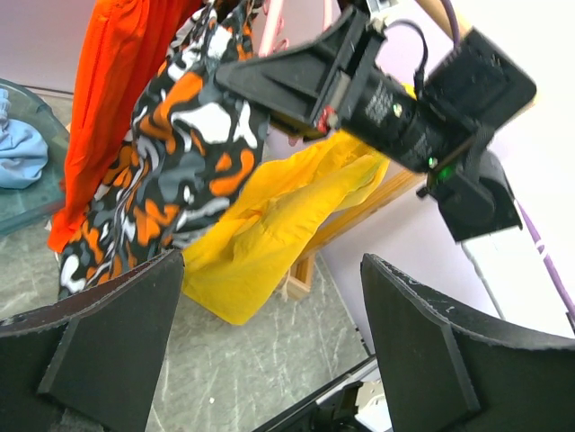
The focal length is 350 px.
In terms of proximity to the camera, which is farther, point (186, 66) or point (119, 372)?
point (186, 66)

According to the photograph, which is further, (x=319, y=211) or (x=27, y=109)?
(x=27, y=109)

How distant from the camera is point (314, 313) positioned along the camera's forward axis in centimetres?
82.3

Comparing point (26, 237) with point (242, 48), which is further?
point (26, 237)

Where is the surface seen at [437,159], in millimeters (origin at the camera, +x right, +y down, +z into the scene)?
(135, -52, 313)

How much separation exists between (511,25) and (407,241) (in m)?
0.477

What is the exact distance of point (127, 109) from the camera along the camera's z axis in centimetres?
46.8

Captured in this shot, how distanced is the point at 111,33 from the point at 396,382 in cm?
38.9

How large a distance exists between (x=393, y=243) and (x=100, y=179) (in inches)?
25.39

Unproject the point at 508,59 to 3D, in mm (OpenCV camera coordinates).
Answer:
(163, -116, 255)

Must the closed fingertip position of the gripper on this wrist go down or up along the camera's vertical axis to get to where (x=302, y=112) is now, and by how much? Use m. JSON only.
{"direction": "up", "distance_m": 0.100}

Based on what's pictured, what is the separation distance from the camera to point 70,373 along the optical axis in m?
0.073

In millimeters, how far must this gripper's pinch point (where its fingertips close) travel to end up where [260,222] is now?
376

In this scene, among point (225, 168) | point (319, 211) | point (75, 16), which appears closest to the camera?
point (225, 168)

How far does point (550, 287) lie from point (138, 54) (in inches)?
19.69

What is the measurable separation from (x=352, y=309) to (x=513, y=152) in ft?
1.721

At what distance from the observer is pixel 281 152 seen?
1.072 metres

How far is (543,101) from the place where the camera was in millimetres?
641

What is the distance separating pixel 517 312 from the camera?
0.353 meters

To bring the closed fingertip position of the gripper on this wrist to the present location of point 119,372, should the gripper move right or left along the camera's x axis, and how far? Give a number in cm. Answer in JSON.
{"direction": "left", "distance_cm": 3.9}

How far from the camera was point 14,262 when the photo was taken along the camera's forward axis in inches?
19.94

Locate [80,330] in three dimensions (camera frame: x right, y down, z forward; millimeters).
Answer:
(-45, 25, 76)

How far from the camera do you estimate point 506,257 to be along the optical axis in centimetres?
32.7

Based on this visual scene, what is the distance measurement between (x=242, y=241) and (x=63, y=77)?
0.515 metres

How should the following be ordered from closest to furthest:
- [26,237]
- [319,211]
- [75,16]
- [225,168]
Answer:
[225,168] < [319,211] < [26,237] < [75,16]

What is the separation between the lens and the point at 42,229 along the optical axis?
55.2cm

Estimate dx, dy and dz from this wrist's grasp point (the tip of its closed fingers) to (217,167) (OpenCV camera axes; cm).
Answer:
(-4.6, -5.6, 11.7)
